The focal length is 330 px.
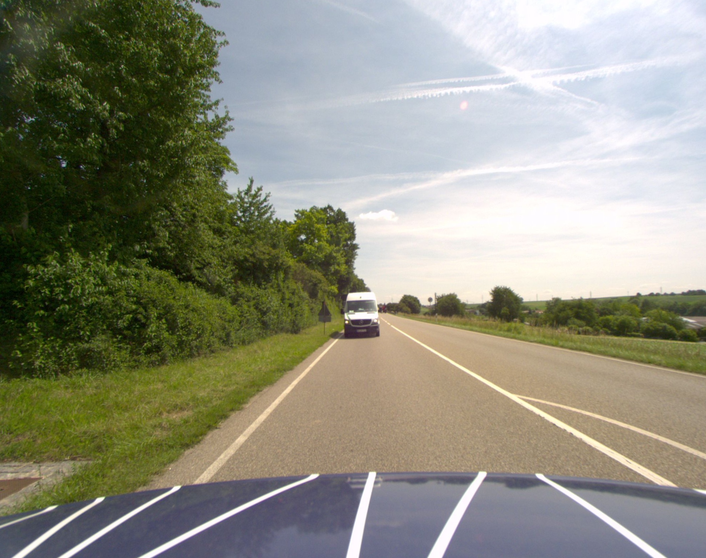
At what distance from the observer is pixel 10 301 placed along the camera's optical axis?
23.3ft

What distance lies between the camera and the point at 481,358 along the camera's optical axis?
34.0ft

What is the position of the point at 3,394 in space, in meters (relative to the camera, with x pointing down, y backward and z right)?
(2.02, -5.88, -6.05)

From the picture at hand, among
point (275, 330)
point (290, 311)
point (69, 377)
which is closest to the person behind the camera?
point (69, 377)

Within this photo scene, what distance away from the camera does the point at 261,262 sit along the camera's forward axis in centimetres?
1699

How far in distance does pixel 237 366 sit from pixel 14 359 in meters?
4.29

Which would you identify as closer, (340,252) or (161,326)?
(161,326)

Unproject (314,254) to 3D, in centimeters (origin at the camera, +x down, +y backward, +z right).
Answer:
(-313, -4400, -496)

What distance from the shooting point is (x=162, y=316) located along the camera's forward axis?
8.94 m

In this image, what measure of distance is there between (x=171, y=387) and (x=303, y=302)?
18.2m

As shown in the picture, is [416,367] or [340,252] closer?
[416,367]

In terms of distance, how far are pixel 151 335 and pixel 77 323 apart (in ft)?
4.69

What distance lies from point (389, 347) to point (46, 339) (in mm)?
10399

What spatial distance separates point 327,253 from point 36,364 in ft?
128

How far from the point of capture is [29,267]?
279 inches

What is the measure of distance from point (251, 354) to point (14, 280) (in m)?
6.28

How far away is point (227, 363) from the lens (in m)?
9.90

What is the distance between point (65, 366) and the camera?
6769mm

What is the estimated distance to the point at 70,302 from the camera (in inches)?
272

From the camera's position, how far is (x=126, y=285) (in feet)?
28.2

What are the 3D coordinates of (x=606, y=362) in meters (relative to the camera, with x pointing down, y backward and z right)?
(2.54, -9.32, 7.79)

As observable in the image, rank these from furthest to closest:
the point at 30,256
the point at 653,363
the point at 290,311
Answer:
the point at 290,311, the point at 653,363, the point at 30,256
